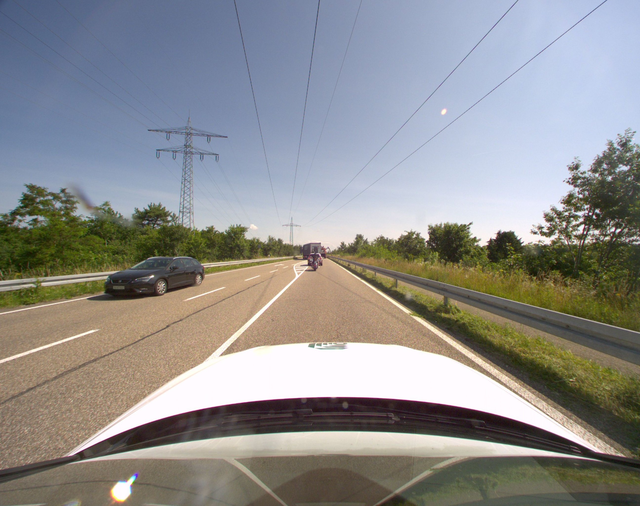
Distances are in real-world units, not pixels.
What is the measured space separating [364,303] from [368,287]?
134 inches

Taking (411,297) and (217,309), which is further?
(411,297)

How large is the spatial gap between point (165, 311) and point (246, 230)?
33.4 meters

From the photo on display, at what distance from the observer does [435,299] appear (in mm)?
7579

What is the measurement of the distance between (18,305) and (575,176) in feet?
79.6

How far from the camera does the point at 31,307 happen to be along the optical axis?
6.92 m

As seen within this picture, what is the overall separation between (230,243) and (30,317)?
32279 millimetres

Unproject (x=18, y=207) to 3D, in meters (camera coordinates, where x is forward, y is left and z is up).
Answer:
(14.50, 18.49, 2.61)

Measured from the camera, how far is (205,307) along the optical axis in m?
6.87

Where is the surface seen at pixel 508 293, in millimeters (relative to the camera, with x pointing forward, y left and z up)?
(8087, -6219, -1403)

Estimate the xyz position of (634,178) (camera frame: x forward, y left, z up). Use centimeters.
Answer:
(1108, -1437, 336)

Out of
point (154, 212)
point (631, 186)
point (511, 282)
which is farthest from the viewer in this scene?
point (154, 212)

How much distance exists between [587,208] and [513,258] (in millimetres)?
7339

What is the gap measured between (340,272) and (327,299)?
11488 millimetres

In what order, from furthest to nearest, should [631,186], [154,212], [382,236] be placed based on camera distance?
[382,236] → [154,212] → [631,186]

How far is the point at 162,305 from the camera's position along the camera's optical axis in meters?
7.11

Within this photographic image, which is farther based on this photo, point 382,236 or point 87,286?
point 382,236

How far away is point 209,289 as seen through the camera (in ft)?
33.7

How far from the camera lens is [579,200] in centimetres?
1311

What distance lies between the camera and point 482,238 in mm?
26940

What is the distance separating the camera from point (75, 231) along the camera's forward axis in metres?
15.0

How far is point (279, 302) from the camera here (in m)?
7.34
